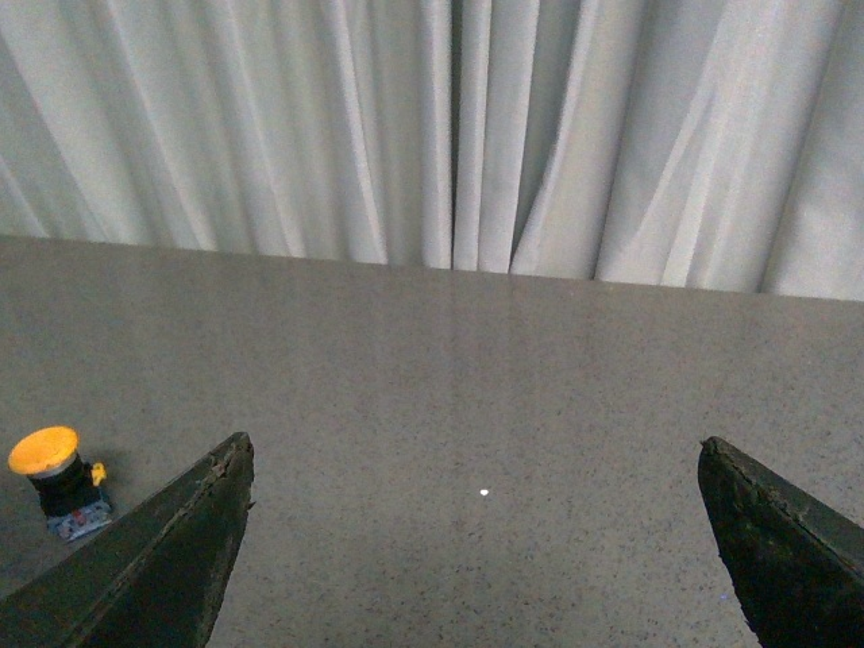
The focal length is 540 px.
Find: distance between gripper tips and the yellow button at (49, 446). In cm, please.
About 34.8 centimeters from the yellow button at (49, 446).
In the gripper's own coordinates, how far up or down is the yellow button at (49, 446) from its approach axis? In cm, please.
Go 16.2 centimeters down.
